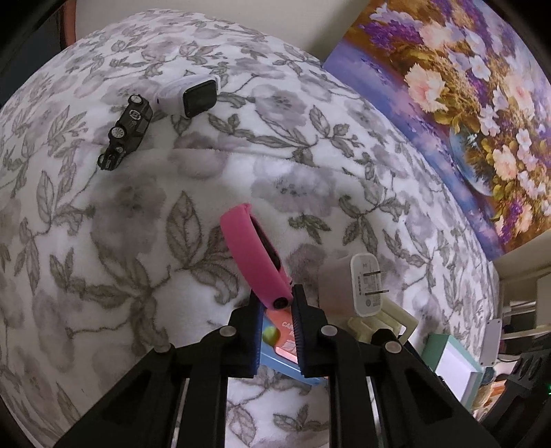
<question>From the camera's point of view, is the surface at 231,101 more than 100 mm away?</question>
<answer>Yes.</answer>
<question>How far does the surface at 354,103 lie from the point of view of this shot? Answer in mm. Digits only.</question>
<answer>250</answer>
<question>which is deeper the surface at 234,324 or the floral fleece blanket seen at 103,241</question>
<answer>floral fleece blanket seen at 103,241</answer>
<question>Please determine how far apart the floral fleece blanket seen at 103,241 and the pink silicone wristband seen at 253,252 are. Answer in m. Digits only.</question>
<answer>0.109</answer>
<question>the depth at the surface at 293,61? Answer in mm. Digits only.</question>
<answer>239</answer>
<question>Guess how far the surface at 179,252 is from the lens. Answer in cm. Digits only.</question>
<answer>13.0</answer>
